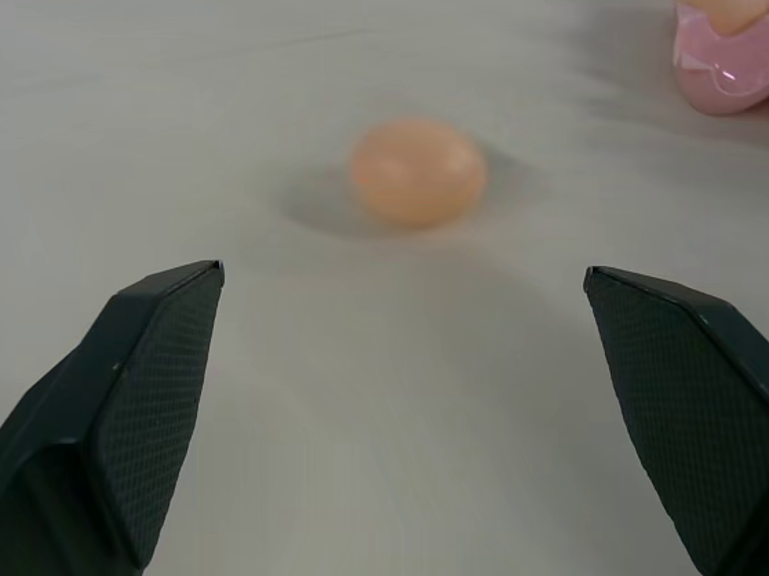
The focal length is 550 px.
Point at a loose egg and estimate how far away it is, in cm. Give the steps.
Location: (419, 171)
Edges: (349, 173), (485, 173)
Size in pixels = 485 - 349 = 136 px
True size ≈ 4.9 cm
Depth = focal length × true size / size in pixels = 550 × 4.9 / 136 = 19.8 cm
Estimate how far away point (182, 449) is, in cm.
8.1
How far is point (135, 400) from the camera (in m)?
0.065
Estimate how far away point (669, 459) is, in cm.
7.5
